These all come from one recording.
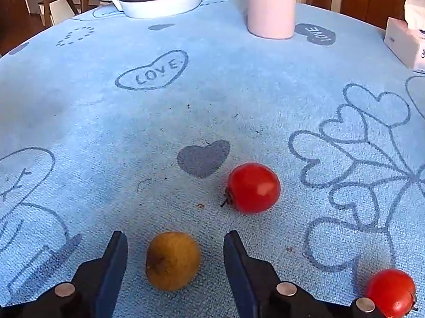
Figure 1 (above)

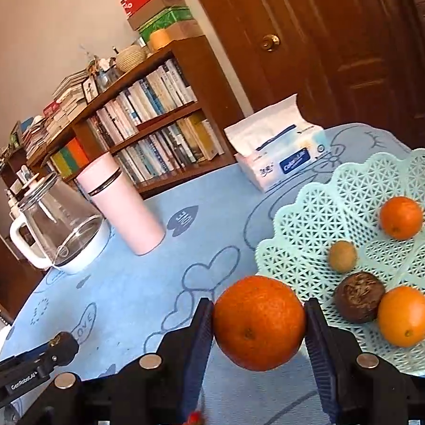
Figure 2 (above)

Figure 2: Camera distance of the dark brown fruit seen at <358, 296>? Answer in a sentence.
The dark brown fruit seen at <358, 296> has a depth from the camera of 7.8 inches.
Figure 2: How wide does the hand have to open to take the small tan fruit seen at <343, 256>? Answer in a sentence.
The real-world width of the small tan fruit seen at <343, 256> is close to 1.0 inches.
